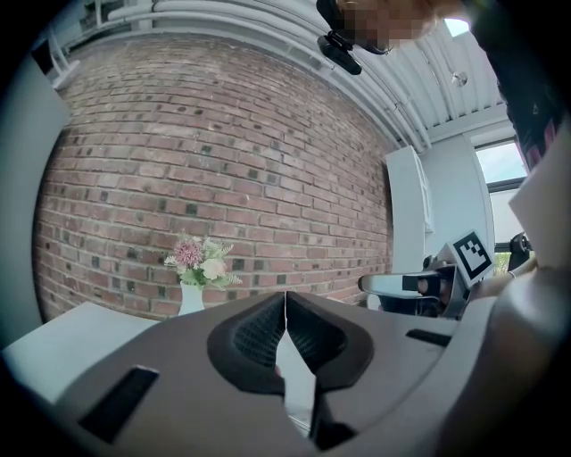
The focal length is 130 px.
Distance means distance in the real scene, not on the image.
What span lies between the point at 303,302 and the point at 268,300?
25 mm

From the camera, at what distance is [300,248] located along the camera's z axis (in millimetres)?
599

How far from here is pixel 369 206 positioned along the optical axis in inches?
35.66

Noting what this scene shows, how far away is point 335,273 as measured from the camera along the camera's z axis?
0.688 metres

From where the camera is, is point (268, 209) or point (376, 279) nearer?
point (376, 279)

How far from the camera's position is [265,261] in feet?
1.707

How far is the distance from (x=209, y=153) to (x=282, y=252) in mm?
496

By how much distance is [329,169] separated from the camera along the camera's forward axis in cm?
73.4

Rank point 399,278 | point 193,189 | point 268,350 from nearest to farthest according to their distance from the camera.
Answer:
point 268,350, point 399,278, point 193,189

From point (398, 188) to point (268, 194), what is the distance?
3.625 feet

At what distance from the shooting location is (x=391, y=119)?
1.180 m

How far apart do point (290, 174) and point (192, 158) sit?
42.0cm

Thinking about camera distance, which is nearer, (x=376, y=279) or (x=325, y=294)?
(x=376, y=279)

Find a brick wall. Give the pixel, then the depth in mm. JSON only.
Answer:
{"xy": [223, 161], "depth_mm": 473}

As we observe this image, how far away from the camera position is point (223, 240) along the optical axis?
0.457 metres

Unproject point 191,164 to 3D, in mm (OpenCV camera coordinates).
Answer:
(-345, -227, 416)

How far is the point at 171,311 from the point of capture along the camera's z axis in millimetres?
343

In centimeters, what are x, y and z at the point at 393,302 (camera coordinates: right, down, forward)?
(15.6, 10.9, 14.4)
